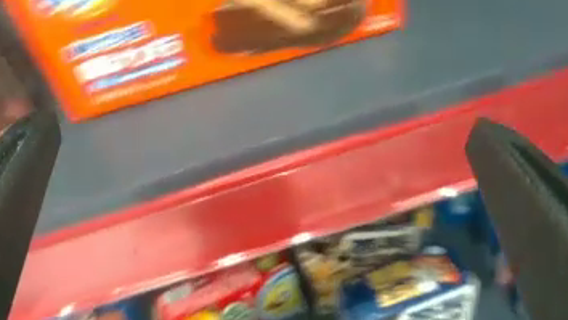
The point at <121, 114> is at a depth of 27 cm.
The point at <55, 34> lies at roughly 23 cm from the camera.
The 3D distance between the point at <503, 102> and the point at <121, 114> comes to 18 cm.
